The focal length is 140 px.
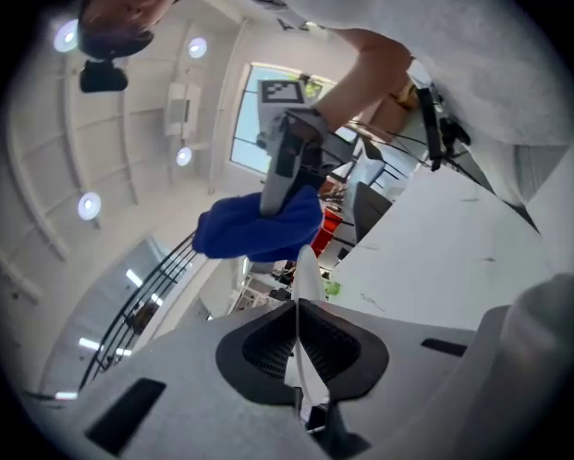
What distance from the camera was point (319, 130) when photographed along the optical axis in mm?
147

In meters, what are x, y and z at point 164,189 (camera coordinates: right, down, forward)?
(-4.577, -1.521, 4.231)

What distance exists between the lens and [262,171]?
201.56 inches

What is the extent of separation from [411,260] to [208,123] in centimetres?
607.5

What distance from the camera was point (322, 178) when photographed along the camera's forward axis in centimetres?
21.2

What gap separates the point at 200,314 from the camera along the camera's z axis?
3.345 m

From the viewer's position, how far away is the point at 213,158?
4.488 m

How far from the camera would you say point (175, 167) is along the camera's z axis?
13.835 ft

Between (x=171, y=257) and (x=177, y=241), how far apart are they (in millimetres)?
588

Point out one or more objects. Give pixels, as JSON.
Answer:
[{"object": "plate", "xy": [307, 272]}]

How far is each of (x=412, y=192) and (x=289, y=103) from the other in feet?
1.545

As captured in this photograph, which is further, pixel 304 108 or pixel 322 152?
pixel 322 152

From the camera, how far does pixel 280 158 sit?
0.148 meters

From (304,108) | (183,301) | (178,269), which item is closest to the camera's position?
(304,108)

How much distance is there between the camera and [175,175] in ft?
14.365

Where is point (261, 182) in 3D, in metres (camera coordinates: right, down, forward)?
(-0.977, -1.772, 5.079)

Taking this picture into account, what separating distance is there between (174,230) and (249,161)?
358.3 cm

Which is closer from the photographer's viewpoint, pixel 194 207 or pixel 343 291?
pixel 343 291
